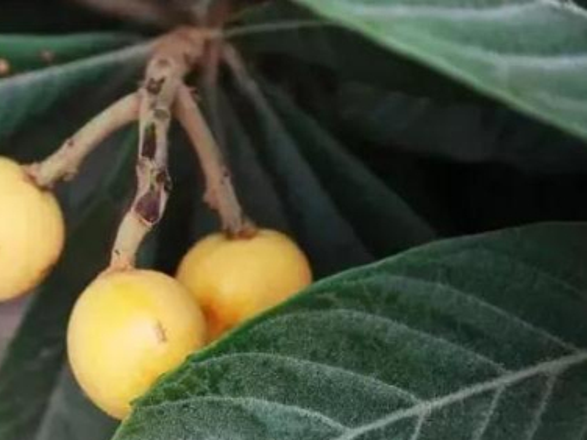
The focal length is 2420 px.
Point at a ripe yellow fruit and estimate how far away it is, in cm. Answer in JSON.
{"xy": [131, 336], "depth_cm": 55.0}
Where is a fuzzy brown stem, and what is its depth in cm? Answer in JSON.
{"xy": [156, 141], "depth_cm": 57.3}
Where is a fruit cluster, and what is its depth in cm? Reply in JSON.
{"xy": [124, 301], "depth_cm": 55.2}
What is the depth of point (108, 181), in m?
0.657
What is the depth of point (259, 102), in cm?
65.7
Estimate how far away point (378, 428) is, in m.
0.544
